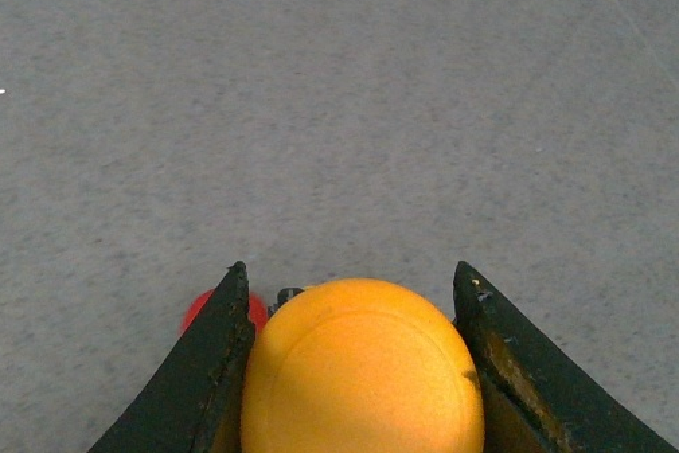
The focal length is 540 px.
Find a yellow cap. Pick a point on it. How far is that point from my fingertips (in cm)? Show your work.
Where the fingertips would meet: at (339, 272), depth ≈ 10.2 cm
Yellow cap: at (363, 381), depth ≈ 7.6 cm
Forward = object depth - fingertip depth = 7.6 - 10.2 = -2.6 cm
Right of the fingertips ≈ 0.1 cm
Down from the fingertips ≈ 1.0 cm
Total distance = √(forward² + right² + down²) = √((-2.6)² + 0.1² + 1.0²) = 2.8 cm
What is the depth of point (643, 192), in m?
0.39
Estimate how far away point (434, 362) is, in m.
0.08
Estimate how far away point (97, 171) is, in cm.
34.7
